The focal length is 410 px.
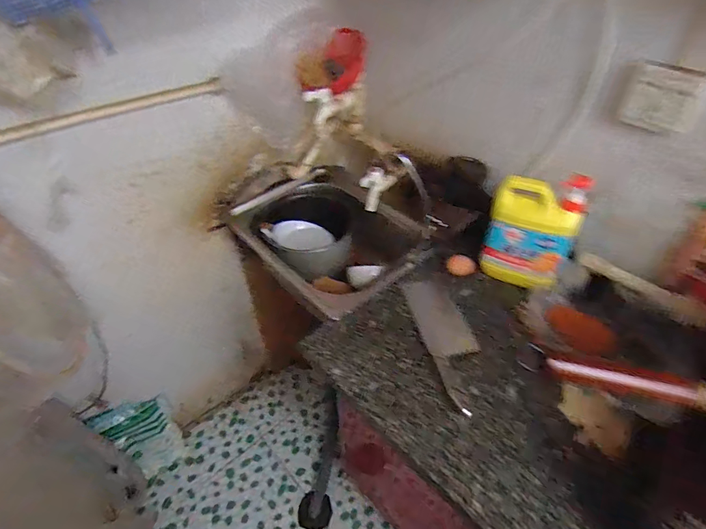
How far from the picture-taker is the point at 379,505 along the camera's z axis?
4.090 ft

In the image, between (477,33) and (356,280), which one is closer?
(477,33)

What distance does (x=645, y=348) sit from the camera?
764 mm

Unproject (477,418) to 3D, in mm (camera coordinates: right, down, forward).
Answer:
(194, 239, 645)

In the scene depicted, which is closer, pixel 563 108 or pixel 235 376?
pixel 563 108

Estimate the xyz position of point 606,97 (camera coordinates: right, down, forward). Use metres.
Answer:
(0.407, -0.270, 0.667)

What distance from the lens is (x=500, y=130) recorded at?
0.838 meters

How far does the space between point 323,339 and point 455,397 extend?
25.4 centimetres

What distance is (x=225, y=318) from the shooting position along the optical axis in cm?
130.7

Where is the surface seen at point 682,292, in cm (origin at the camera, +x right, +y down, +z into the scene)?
(55.2, 4.7, 69.4)

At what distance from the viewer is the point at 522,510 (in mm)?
551

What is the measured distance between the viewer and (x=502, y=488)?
22.56 inches

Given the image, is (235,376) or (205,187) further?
(235,376)

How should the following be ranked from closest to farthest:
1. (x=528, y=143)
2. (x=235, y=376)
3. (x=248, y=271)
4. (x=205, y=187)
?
(x=528, y=143) < (x=205, y=187) < (x=248, y=271) < (x=235, y=376)

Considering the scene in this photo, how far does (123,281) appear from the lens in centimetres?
98.2

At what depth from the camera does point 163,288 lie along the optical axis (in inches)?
42.88

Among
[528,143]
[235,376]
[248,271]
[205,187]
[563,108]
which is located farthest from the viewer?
[235,376]

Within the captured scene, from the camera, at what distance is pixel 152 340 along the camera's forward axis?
116.9 centimetres

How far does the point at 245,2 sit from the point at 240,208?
461 mm

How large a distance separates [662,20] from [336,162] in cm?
75.8

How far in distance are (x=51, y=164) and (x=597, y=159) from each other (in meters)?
0.963

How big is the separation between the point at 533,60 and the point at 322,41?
42.4 centimetres

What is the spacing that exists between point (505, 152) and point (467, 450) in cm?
57.5
